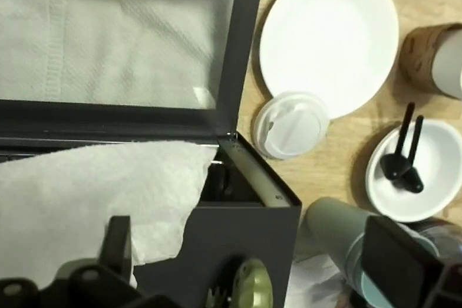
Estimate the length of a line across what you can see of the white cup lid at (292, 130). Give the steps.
Actual size ≈ 8.0 cm
Endpoints: (276, 96), (304, 153)
Size in pixels = sqrt((304 - 276)^2 + (153 - 96)^2) = 64 px
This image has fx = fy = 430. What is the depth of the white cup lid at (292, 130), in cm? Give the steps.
Depth = focal length * actual size / size in pixels = 430 * 8.0 / 64 = 53.8 cm
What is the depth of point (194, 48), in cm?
49.1
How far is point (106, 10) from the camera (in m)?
0.463
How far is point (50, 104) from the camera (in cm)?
47.4
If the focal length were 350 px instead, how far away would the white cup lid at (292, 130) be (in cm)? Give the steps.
Depth = focal length * actual size / size in pixels = 350 * 8.0 / 64 = 43.8 cm
